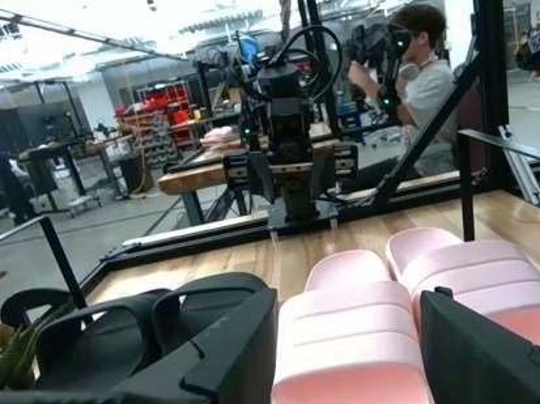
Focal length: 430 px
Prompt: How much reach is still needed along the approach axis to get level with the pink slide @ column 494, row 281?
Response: around 162 mm

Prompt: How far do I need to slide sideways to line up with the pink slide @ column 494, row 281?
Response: right by 110 mm

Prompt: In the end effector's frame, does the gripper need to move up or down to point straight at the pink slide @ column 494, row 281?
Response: down

